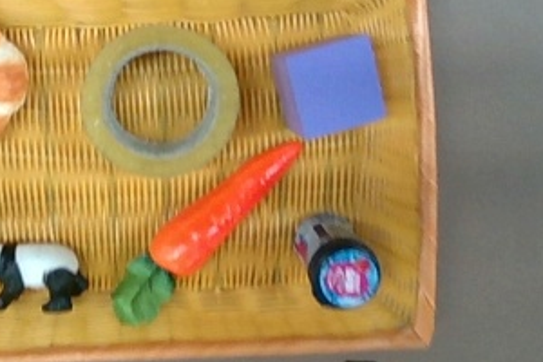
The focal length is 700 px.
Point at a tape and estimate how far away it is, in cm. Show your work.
Location: (156, 158)
Opposite edges: (82, 101), (238, 101)
Apparent span = 238 - 82 = 156 px
Real span ~ 11.1 cm
Distance from the camera = focal length * real span / apparent span = 700 * 11.1 / 156 = 49.8 cm
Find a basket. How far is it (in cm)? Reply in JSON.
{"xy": [35, 185], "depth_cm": 55.4}
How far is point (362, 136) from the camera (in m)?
0.54
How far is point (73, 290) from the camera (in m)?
0.54
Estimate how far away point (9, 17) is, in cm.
52.2
